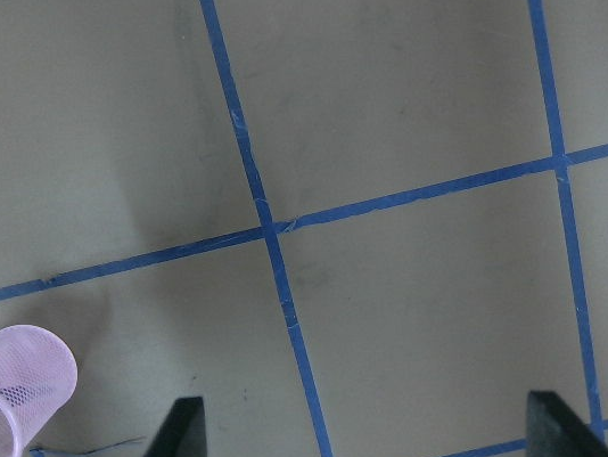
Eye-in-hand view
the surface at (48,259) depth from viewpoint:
43.9 centimeters.
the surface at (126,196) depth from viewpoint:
42.6 centimeters.
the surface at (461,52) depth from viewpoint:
39.6 centimeters.
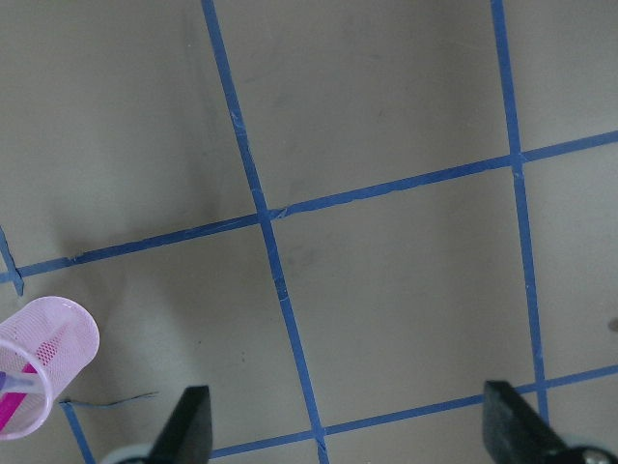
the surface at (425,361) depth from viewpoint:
45.9 centimeters.
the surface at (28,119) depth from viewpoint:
39.5 centimeters.
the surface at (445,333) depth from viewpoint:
45.2 centimeters.
